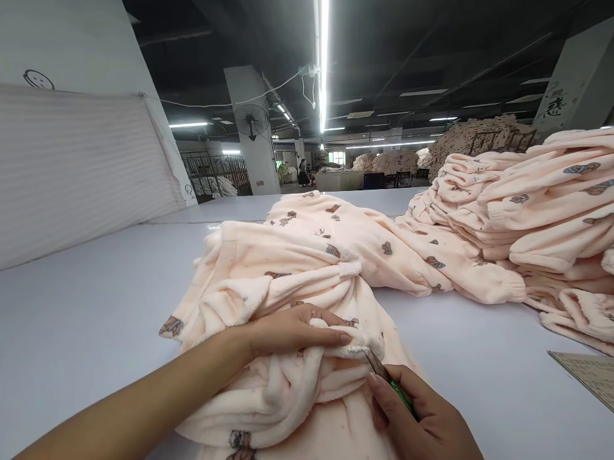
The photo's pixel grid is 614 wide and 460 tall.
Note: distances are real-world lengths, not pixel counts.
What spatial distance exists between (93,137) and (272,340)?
1749 mm

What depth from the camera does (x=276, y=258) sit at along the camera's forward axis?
0.304 metres

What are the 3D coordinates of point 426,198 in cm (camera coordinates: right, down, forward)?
(54.2, -19.3, 92.7)

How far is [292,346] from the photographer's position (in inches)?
7.89

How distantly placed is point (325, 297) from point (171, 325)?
0.216 meters

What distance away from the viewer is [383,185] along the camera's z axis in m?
6.844

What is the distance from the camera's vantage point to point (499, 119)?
3.415 metres

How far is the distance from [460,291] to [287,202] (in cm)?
52.1

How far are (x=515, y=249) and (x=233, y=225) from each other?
1.901 feet

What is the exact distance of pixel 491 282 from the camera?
46.9 cm

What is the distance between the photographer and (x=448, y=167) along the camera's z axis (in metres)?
0.758

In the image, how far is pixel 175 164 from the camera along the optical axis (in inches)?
70.57

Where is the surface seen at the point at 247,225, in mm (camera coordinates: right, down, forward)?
(-89, -9, 294)

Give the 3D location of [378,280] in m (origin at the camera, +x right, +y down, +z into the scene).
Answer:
(0.156, 0.147, 0.451)

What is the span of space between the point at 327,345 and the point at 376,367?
0.169 feet

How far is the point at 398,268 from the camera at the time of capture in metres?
0.462

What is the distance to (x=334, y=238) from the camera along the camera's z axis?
427 millimetres
